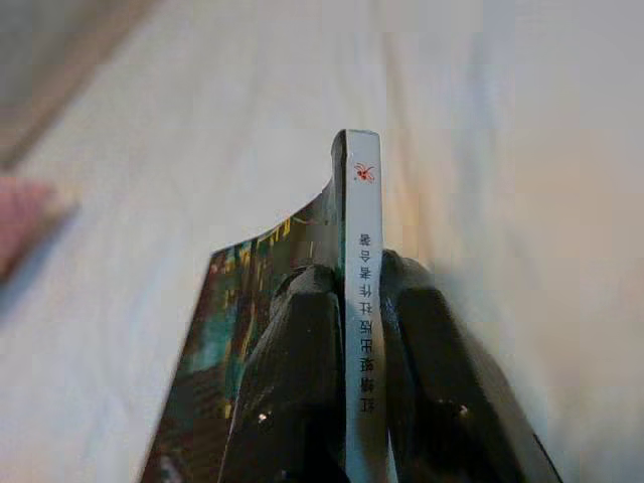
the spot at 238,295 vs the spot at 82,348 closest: The spot at 238,295
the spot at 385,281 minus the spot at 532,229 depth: -0.091 metres
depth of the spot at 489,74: 0.250 metres
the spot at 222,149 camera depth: 0.352 metres
